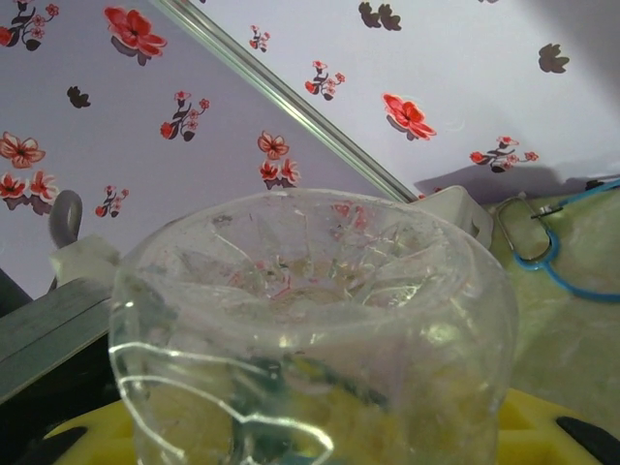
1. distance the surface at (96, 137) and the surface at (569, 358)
81.7 cm.
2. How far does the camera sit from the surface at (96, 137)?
69.1 cm.
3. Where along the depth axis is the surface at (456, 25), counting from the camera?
47.8 cm.
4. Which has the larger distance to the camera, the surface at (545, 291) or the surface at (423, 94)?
The surface at (423, 94).
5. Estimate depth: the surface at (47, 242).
65.9 cm.
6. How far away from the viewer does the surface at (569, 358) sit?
44.8 cm.
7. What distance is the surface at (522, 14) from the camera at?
42.1 cm.
